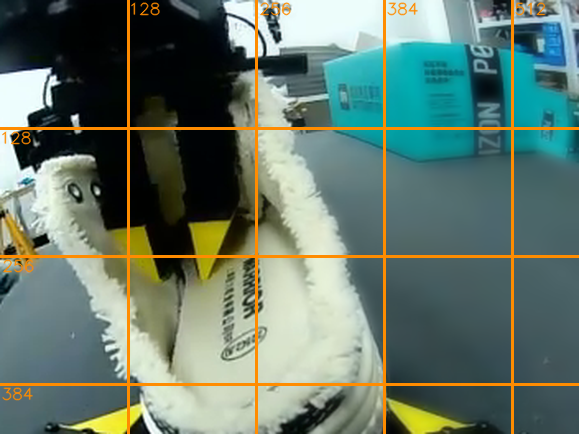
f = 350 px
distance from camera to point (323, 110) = 1928mm
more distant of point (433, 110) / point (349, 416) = point (433, 110)
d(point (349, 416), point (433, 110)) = 387mm
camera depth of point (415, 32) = 3059mm
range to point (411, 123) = 390mm
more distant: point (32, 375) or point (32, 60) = point (32, 375)
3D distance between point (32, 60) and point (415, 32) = 3794mm
